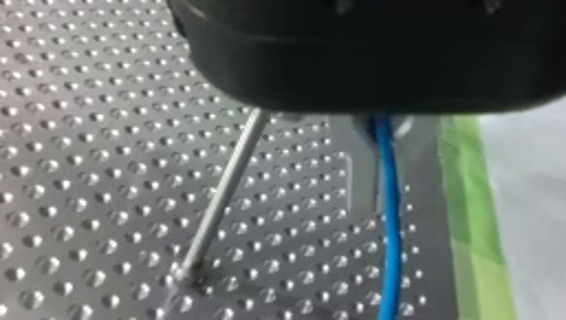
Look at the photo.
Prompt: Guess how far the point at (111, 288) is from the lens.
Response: about 302 mm

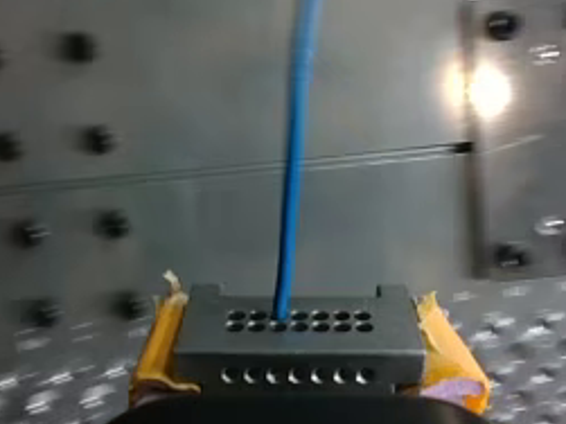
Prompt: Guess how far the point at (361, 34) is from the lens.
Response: about 230 mm

